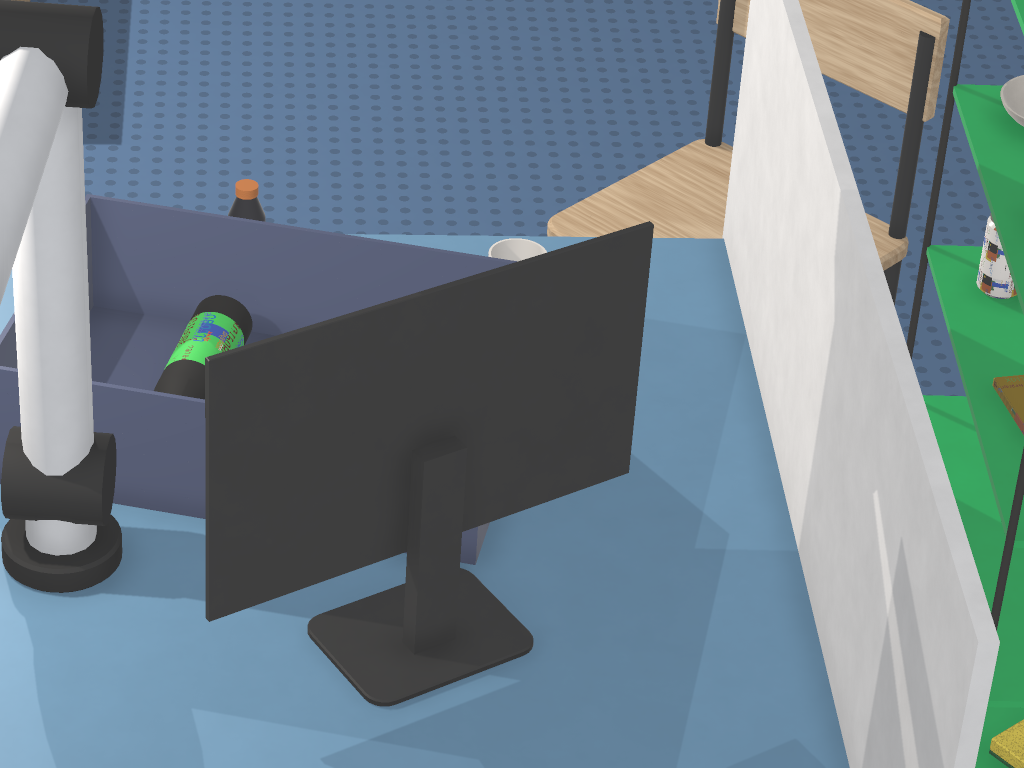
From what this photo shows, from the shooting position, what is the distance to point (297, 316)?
3833 mm

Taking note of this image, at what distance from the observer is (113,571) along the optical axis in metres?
3.438

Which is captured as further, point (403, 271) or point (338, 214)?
point (338, 214)

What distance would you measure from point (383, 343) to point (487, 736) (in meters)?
0.467

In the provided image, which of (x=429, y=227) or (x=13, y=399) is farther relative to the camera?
(x=429, y=227)

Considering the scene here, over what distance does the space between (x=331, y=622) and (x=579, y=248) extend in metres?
0.536

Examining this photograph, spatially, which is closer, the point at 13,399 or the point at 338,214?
the point at 13,399

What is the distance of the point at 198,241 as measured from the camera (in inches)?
149.50

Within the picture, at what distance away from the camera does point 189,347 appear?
3.692 metres

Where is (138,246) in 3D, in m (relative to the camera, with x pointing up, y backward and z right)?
(0.177, -3.820, -0.480)

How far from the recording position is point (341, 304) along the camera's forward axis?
380.9cm

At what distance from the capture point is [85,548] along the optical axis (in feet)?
11.226

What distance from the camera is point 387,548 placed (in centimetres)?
326.6

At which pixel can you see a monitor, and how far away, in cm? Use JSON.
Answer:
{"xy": [420, 451], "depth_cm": 320.2}

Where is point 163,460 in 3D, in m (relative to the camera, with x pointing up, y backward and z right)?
(-0.090, -3.500, -0.410)

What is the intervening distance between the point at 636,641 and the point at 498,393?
0.363 metres

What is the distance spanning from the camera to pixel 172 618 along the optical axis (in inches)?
133.24

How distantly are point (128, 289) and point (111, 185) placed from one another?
174.3 centimetres
